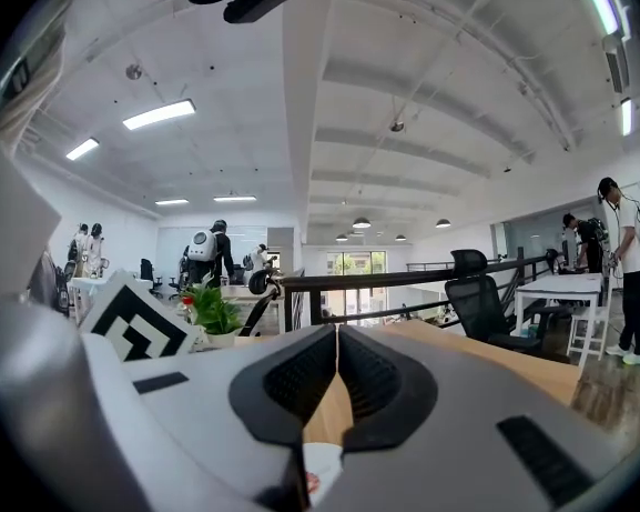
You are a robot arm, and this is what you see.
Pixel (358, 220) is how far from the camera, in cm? 428 centimetres
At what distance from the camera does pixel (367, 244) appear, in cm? 648 centimetres
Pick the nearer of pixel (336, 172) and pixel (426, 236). Pixel (336, 172)
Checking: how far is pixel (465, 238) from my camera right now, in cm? 461 centimetres
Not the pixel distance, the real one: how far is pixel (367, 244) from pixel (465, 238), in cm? 368 centimetres
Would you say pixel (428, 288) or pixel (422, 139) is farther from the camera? Pixel (428, 288)
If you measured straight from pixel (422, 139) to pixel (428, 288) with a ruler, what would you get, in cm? 600 centimetres
